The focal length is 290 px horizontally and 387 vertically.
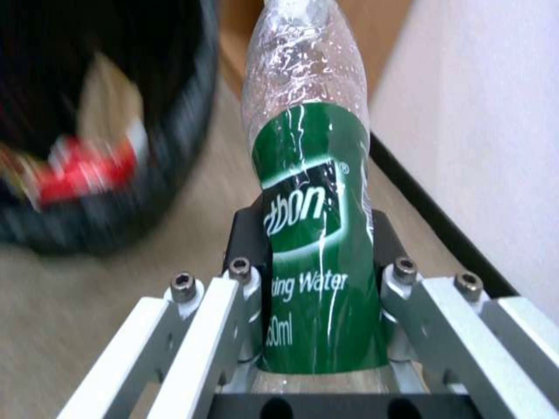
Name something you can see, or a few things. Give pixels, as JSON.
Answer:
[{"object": "bottle", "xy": [311, 233]}]

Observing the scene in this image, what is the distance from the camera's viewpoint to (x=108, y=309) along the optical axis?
39.6 centimetres

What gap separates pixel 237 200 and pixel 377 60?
0.468 meters

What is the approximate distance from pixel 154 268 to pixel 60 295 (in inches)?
4.79

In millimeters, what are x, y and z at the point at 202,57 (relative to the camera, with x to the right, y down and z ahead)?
(-65, -99, 239)

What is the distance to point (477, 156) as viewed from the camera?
2.093 feet

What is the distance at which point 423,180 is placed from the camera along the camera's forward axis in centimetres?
75.3

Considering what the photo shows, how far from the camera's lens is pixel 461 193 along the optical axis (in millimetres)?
681

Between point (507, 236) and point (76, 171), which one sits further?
point (507, 236)

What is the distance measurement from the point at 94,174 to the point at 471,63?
721 millimetres

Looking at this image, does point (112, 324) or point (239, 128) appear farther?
point (239, 128)

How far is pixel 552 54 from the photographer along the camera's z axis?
511 mm

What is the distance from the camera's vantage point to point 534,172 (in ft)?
1.849

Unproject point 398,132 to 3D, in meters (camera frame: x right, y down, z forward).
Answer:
(0.330, -0.164, 0.778)

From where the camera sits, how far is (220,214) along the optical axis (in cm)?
55.6

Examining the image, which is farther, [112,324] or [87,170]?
[112,324]

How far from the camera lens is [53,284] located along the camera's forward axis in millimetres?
392

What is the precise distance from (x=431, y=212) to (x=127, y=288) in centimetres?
71.3
